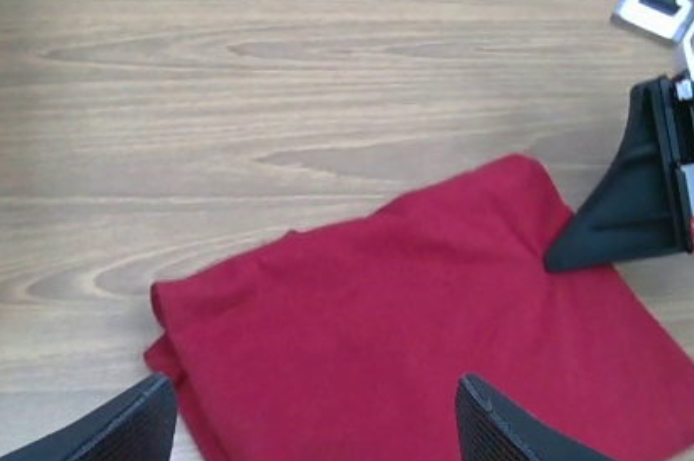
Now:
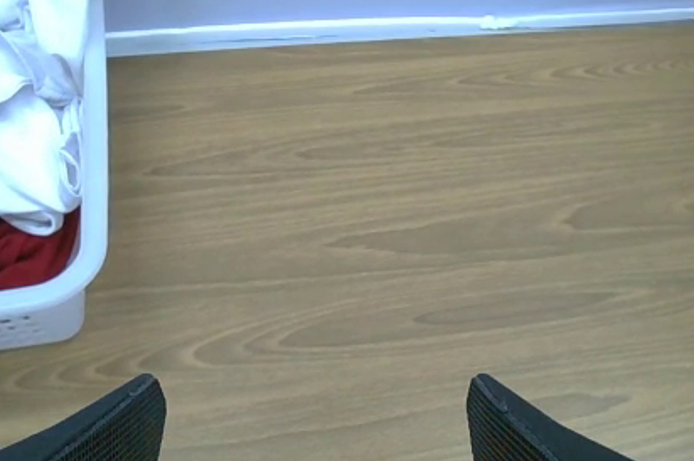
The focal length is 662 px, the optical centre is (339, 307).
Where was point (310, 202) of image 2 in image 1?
[241, 107]
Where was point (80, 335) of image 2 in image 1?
out of view
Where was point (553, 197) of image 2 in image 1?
[513, 124]
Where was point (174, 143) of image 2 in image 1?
[79, 21]
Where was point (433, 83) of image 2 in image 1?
out of view
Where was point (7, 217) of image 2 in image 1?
out of view
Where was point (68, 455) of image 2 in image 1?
on the gripper
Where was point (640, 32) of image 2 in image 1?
out of view
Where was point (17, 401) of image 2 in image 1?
out of view
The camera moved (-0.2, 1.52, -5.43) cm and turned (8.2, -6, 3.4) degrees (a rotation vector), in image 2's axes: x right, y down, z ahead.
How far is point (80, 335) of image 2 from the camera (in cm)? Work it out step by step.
In image 1: out of view, so can't triangulate
Depth: about 43.7 cm
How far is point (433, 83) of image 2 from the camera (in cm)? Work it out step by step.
In image 1: out of view, so can't triangulate
Depth: about 59.6 cm
